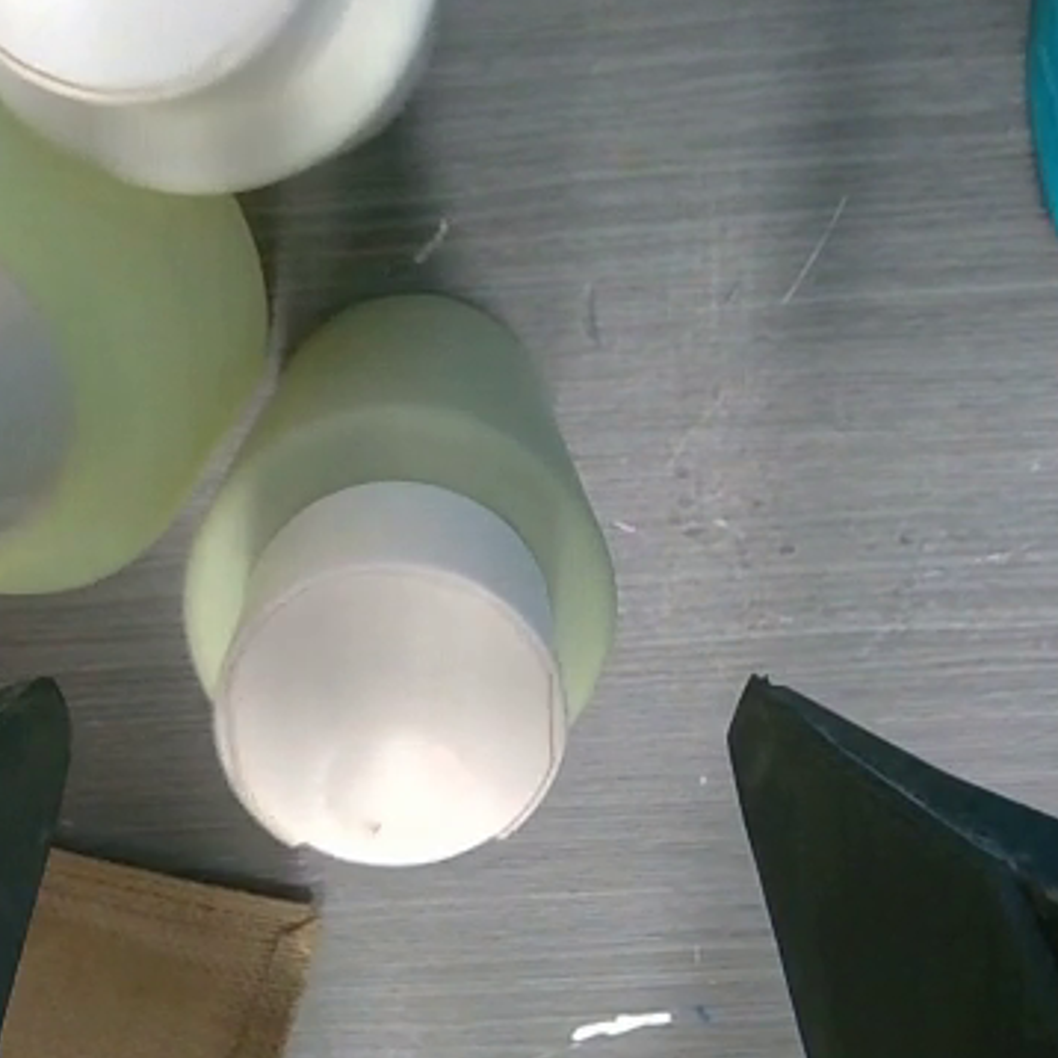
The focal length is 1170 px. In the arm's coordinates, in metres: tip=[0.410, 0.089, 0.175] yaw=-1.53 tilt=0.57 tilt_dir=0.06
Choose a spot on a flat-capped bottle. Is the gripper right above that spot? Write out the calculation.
Flat-capped bottle: pixel (394, 630)
Spot straight below the gripper: (395, 705)
Gap right in the picture ≈ 0.000 m
Gap up in the picture ≈ 0.010 m
Picture right, in the arm's axes = (cos(yaw), sin(yaw)) = (cos(-1.53), sin(-1.53)) = (0.041, -0.999)
Picture up, in the arm's axes = (-sin(yaw), cos(yaw)) = (0.999, 0.041)
Move = gap right × picture right + gap up × picture up = 0.000 × (0.041, -0.999) + 0.010 × (0.999, 0.041) = (0.010, 0.000) m
New position = tip + move = (0.410, 0.089) + (0.010, 0.000) = (0.420, 0.089) m
Distance to move = √(0.010² + 0.000²) = 0.010 m
Lined up (within 0.02 m)? 0.010 < 0.02, so yes
